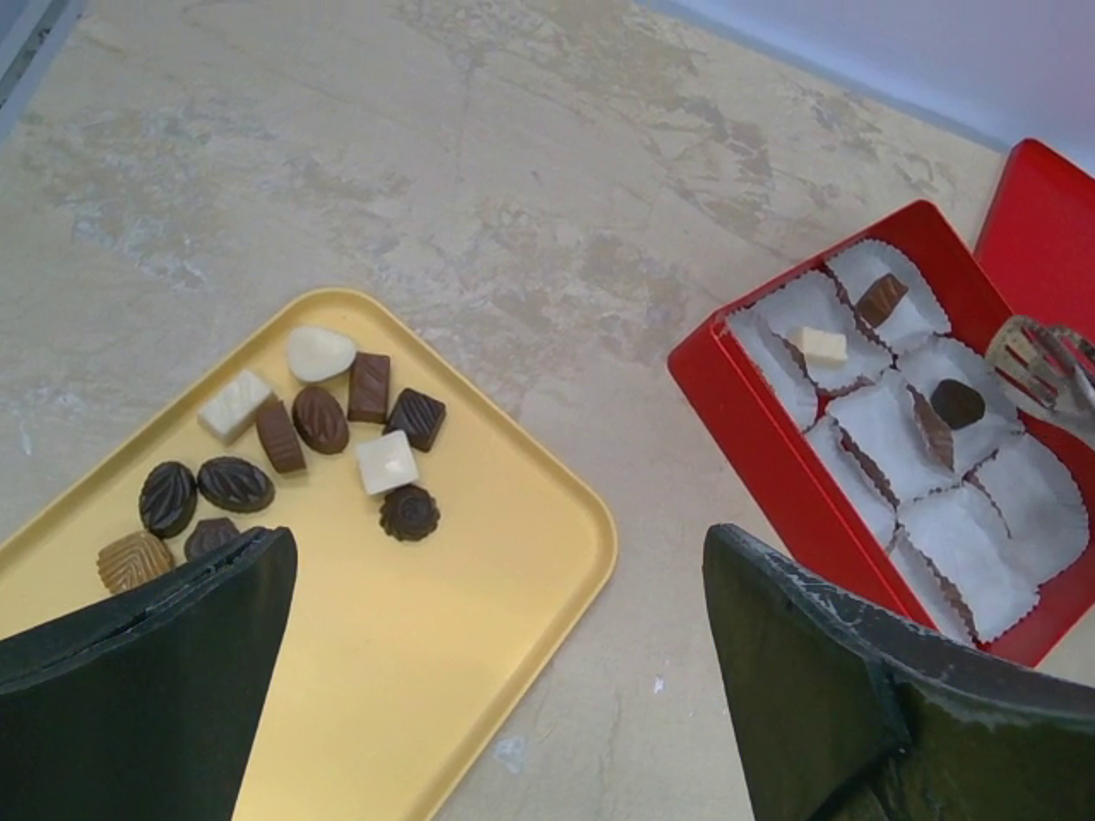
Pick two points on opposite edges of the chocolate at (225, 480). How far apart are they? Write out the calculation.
True span ≈ 3.5 cm
Endpoints: (200, 468), (269, 502)
Span in the image = √((269 - 200)² + (502 - 468)²) = 77 px
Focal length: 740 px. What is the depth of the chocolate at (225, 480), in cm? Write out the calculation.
Distance from the camera = focal length × true span / span in the image = 740 × 3.5 / 77 = 33.6 cm
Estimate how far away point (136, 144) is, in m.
0.405
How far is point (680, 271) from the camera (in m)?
0.477
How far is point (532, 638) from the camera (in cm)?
37.2
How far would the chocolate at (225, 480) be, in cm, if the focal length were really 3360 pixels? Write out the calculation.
Distance from the camera = focal length × true span / span in the image = 3360 × 3.5 / 77 = 152.7 cm
